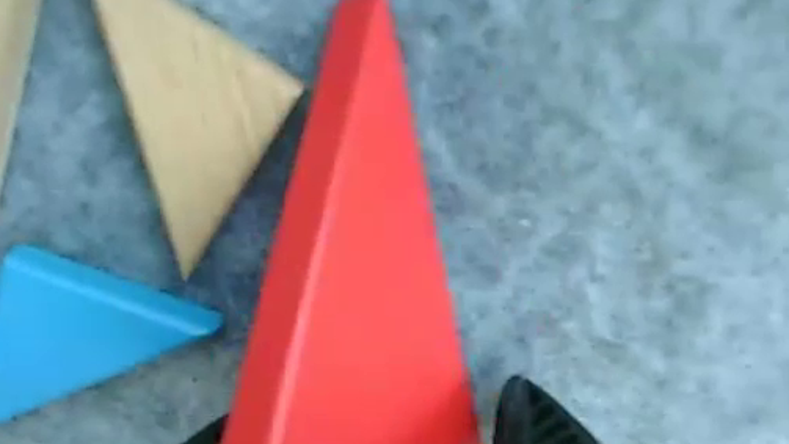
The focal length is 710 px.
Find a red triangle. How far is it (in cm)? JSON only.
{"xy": [363, 298], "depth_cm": 9.0}
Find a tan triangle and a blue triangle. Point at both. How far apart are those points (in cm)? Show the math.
Tan triangle: at (190, 110), depth ~ 9.9 cm
Blue triangle: at (65, 331), depth ~ 11.1 cm
Offset across the image ~ 3.9 cm
Depth offset = 11.1 - 9.9 = 1.2 cm
Straight-line distance = sqrt(offset across the image**2 + depth offset**2) = sqrt(3.9**2 + 1.2**2) = 4.1 cm
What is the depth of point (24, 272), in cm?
10.8
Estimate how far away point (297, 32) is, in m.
0.10
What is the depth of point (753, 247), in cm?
11.4
